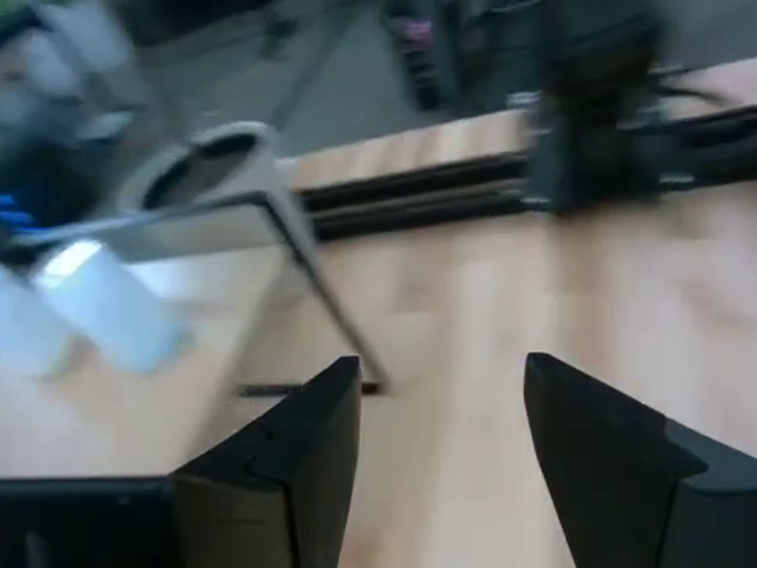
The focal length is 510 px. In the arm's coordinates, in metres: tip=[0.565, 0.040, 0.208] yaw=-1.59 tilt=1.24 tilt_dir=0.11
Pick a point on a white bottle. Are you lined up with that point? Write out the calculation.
White bottle: pixel (100, 298)
Where the gripper would land if lowered straight down: below the picture
Gap right in the picture ≈ -0.151 m
Gap up in the picture ≈ 0.093 m
Picture right, in the arm's axes = (cos(yaw), sin(yaw)) = (cos(-1.59), sin(-1.59)) = (-0.019, -1.000)
Picture up, in the arm's axes = (-sin(yaw), cos(yaw)) = (1.000, -0.019)
Move = gap right × picture right + gap up × picture up = -0.151 × (-0.019, -1.000) + 0.093 × (1.000, -0.019) = (0.096, 0.149) m
New position = tip + move = (0.565, 0.040) + (0.096, 0.149) = (0.661, 0.189) m
Length of the move = √(0.096² + 0.149²) = 0.177 m
Lined up (within 0.02 m)? 0.177 ≥ 0.02, so no
